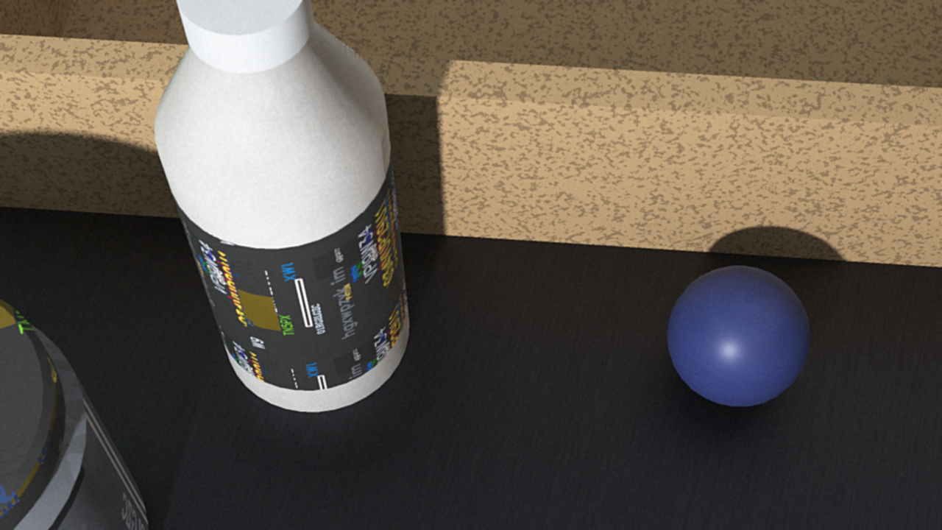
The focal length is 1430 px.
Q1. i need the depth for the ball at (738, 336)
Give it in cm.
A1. 41.3cm

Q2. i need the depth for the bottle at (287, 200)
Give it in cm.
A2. 34.9cm

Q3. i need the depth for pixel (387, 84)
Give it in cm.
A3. 41.9cm

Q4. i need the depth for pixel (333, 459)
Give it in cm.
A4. 43.8cm

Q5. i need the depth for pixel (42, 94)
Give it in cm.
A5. 43.2cm

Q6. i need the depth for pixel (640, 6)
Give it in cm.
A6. 52.7cm

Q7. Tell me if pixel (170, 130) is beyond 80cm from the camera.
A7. no

